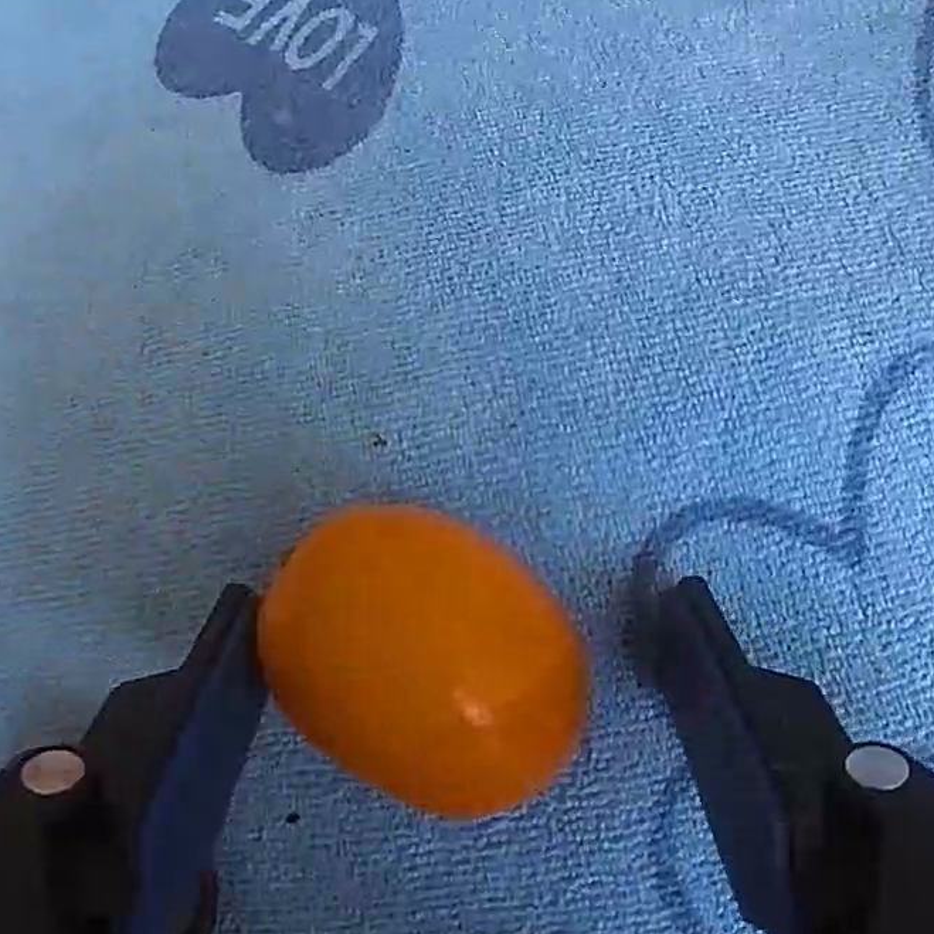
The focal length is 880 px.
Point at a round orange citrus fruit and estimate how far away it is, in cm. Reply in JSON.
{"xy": [413, 646], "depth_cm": 9.6}
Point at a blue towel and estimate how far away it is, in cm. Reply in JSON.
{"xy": [845, 148], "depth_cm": 15.1}
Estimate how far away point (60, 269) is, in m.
0.17
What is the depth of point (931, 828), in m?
0.06
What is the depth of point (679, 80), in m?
0.17
